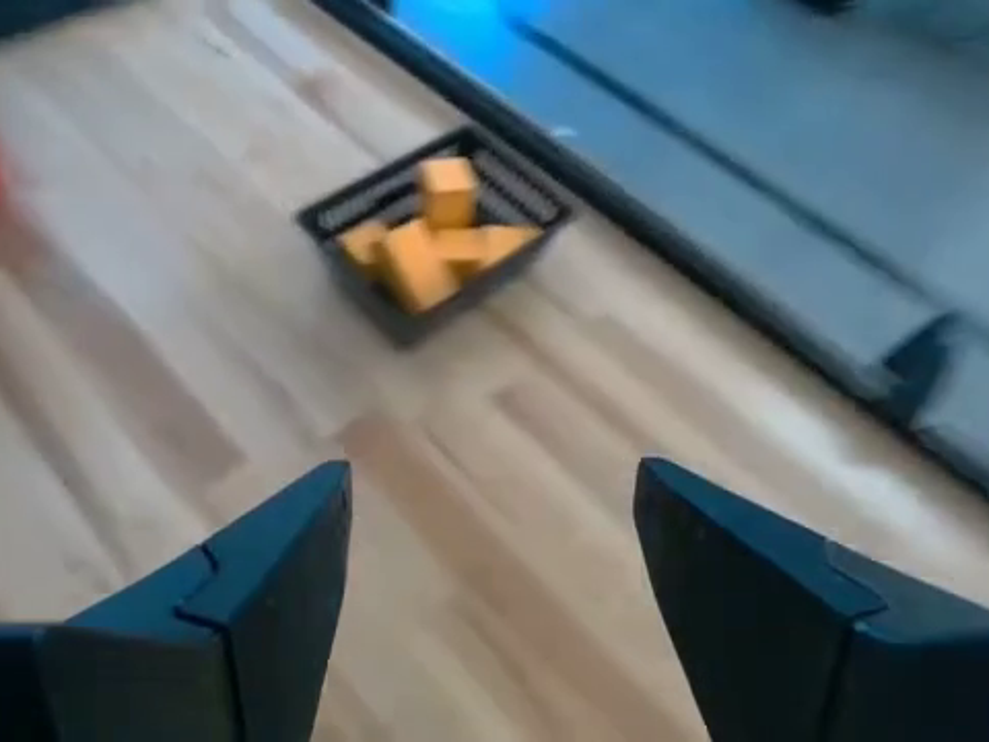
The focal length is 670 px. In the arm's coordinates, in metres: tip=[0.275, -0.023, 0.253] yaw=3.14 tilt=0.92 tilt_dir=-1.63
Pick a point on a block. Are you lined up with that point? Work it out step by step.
Block: pixel (448, 178)
Spot straight below the gripper: (422, 692)
Offset right in the picture ~ 0.009 m
Offset up in the picture ~ 0.302 m
Picture right, in the arm's axes = (cos(yaw), sin(yaw)) = (cos(3.14), sin(3.14)) = (-1.000, 0.002)
Picture up, in the arm's axes = (-sin(yaw), cos(yaw)) = (-0.002, -1.000)
Move = offset right * picture right + offset up * picture up = 0.009 * (-1.000, 0.002) + 0.302 * (-0.002, -1.000) = (-0.010, -0.302) m
Goal = tip + move = (0.275, -0.023) + (-0.010, -0.302) = (0.265, -0.325) m
Length of the move = sqrt((-0.010)**2 + (-0.302)**2) = 0.302 m
Lined up (within 0.02 m)? 0.302 >= 0.02, so no
